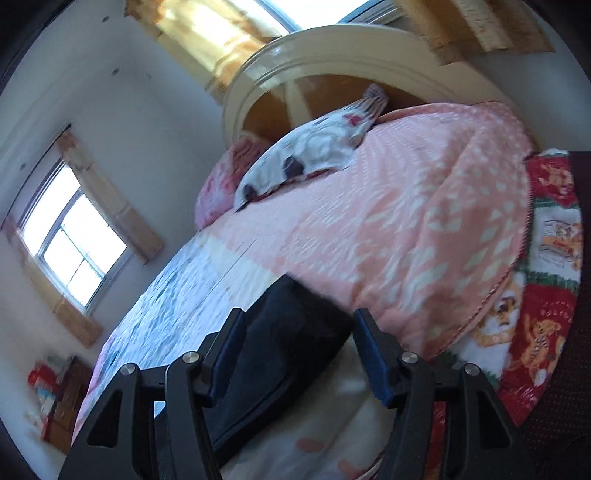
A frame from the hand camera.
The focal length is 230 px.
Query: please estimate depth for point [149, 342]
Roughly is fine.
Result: Approx. 47 centimeters.
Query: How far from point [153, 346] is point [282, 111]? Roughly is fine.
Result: Approx. 105 centimeters.
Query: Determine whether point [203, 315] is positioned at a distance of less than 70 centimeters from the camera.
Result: Yes.
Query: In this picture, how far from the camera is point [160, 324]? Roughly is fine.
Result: Approx. 52 centimeters.
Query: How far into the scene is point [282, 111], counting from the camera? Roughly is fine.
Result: Approx. 91 centimeters.
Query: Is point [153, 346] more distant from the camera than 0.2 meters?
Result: Yes.
